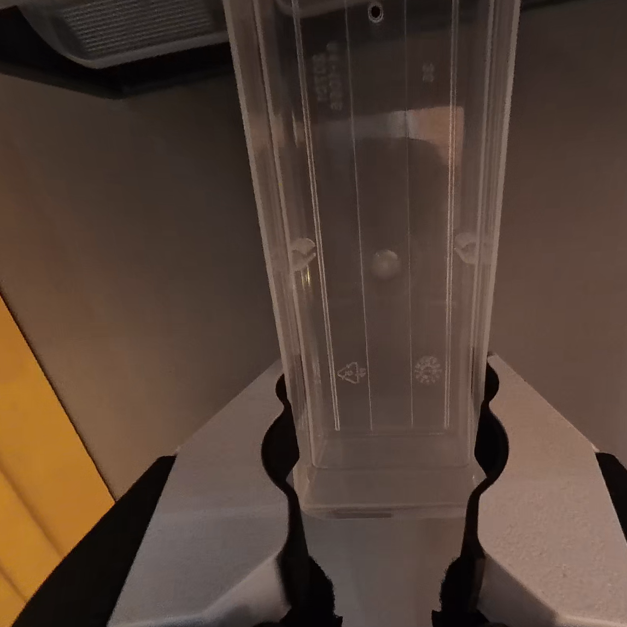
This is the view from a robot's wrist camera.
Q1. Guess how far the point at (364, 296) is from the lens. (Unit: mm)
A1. 152

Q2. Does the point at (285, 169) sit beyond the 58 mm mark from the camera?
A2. Yes.

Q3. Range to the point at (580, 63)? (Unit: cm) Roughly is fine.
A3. 17

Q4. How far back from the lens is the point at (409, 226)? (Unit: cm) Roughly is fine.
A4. 15

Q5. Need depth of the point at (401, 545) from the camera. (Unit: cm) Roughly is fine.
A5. 24

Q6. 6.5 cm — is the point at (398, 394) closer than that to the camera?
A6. No.

